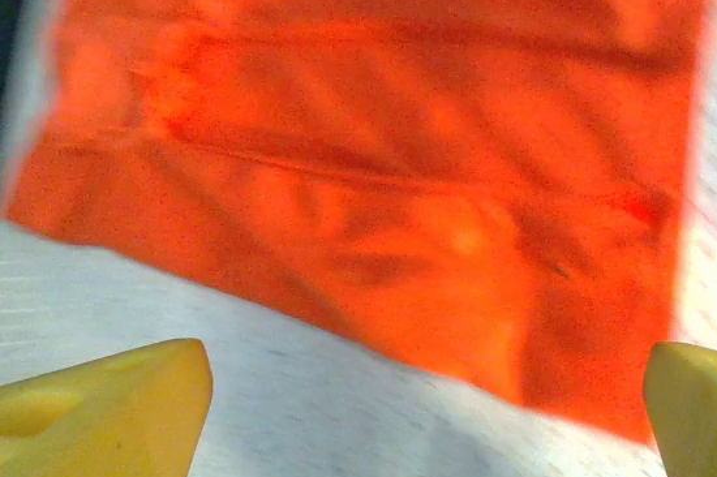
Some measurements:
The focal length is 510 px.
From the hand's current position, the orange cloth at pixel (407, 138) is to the left.
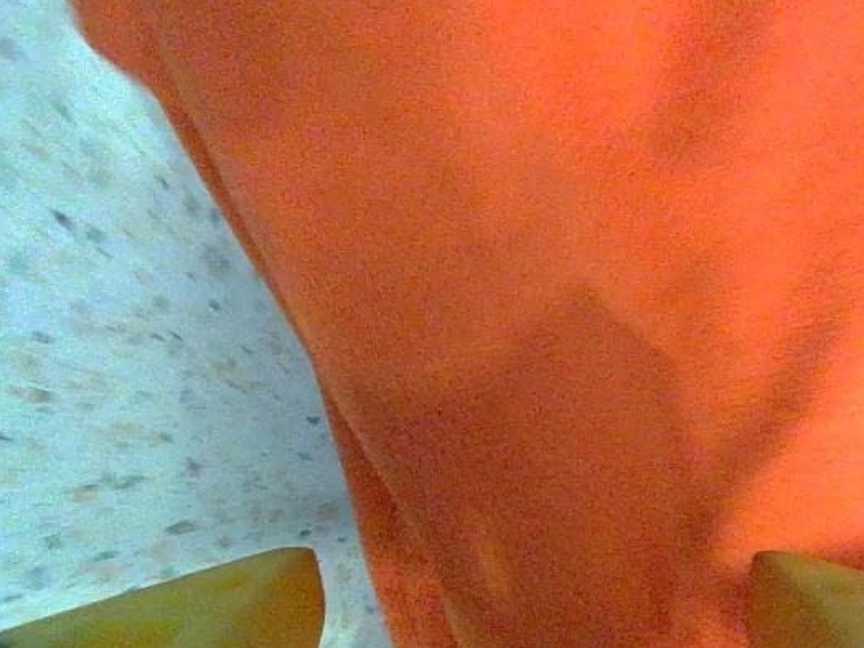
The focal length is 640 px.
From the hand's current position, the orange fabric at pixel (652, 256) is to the right.
